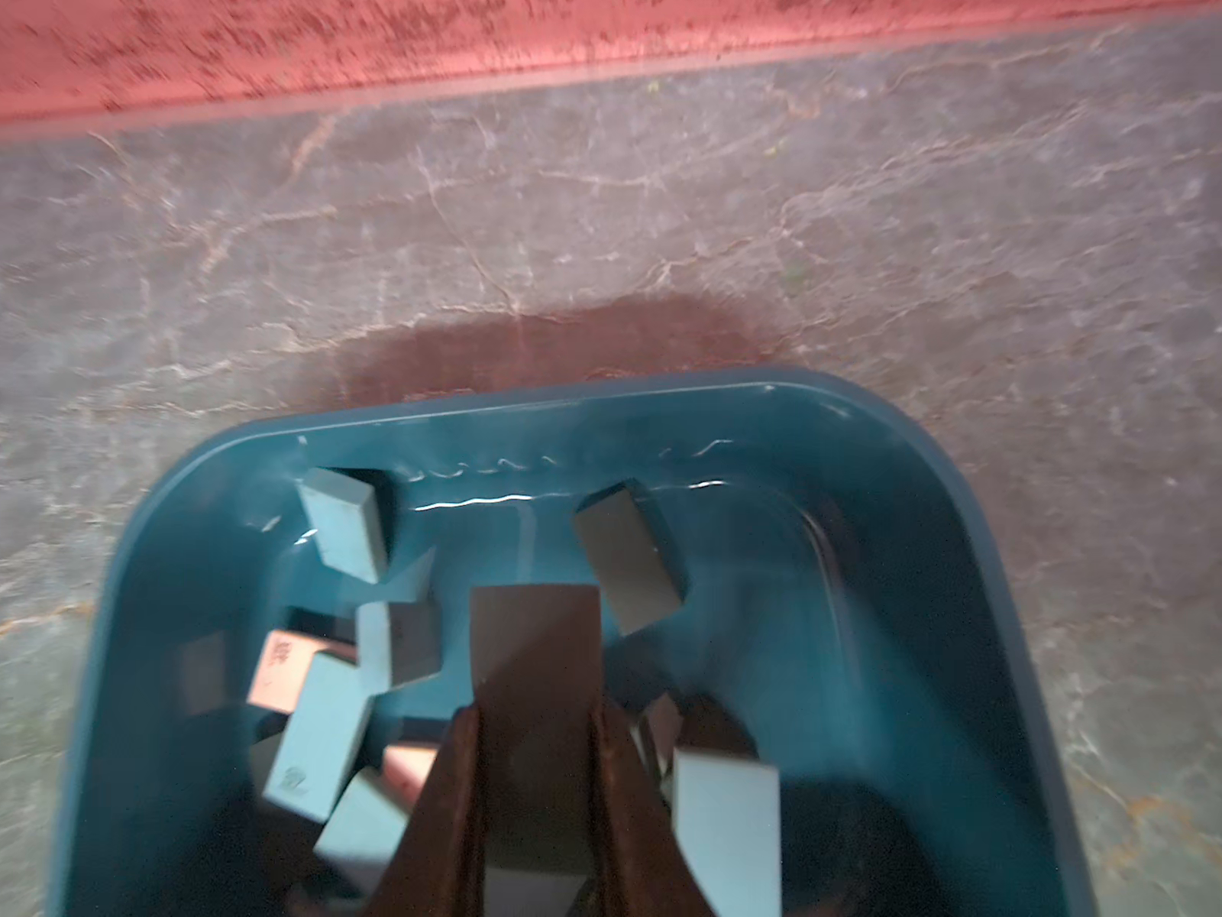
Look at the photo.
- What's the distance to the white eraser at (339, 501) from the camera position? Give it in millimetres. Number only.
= 175
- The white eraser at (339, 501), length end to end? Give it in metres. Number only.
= 0.046
